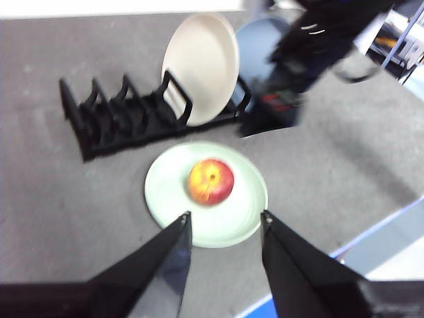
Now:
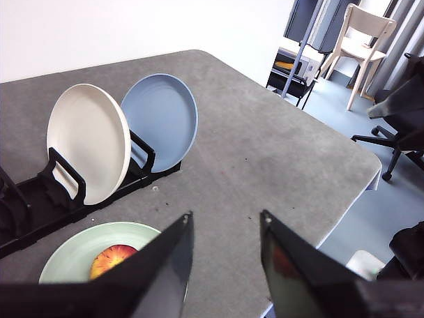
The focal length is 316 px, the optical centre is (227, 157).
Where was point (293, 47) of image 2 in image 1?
[400, 24]
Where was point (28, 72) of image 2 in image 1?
[148, 8]
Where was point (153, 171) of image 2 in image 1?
[245, 110]
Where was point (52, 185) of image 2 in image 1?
[162, 104]
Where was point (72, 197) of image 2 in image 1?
[177, 117]
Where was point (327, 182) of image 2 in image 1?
[417, 158]
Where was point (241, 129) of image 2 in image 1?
[334, 91]
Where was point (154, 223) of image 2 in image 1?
[241, 154]
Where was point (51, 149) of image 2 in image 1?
[166, 72]
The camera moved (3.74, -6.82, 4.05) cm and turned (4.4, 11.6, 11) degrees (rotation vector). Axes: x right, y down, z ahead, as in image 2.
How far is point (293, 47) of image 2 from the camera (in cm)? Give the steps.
Same point in image 1: (400, 24)
Lens distortion: small
Corrected for the turn = (400, 24) rotated by (-4.4, -11.6, -11) degrees = (298, 39)
Parallax in y = 39 - 47 = -8 px, too small to triangulate
Estimated depth: about 200.9 cm
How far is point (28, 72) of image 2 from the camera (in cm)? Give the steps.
Same point in image 1: (148, 8)
Lens distortion: small
Corrected for the turn = (148, 8) rotated by (-4.4, -11.6, -11) degrees = (52, 50)
Parallax in x = 52 - 28 = 24 px
Pixels from centre = 52 - 227 = -175 px
Depth = (focal length * move right - pixels from centre * move ahead) / parallax = (316 * 3.74 - (-175) * 4.05) / 24 = (1181.84 - (-708.75)) / 24 = 1890.59 / 24 = 78.8 cm
